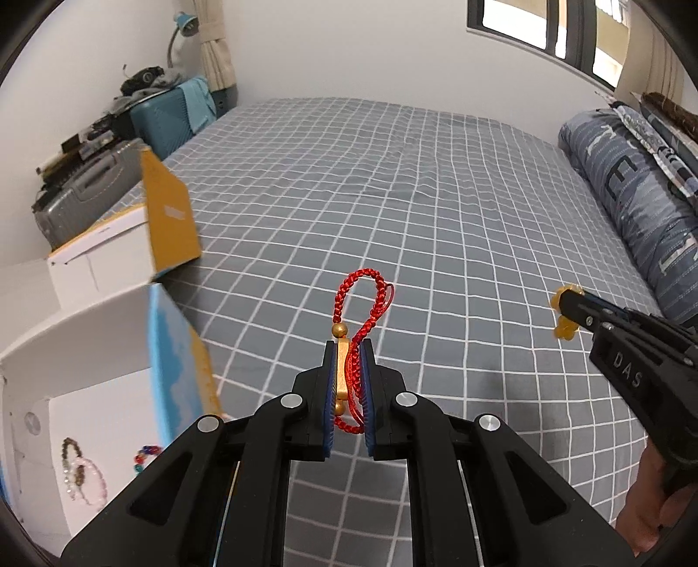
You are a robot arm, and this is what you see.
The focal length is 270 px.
Q: Check if the spot at pixel x=327, y=146 is closer to camera than the spot at pixel x=293, y=215. Answer yes or no.
A: no
Q: How far from the camera would you say the spot at pixel x=526, y=367 is?
A: approximately 0.260 m
Q: Figure out whether the spot at pixel x=151, y=235 or the spot at pixel x=396, y=288 is nearer the camera.
A: the spot at pixel x=151, y=235
Q: Kindly provide the distance between the spot at pixel x=151, y=235 and the spot at pixel x=526, y=367.
A: approximately 0.416 m
Q: If I'm looking through this camera, how far away is the spot at pixel x=209, y=338?
A: approximately 0.282 m
Q: In this picture, how far from the camera is the spot at pixel x=214, y=377?
A: approximately 0.253 m
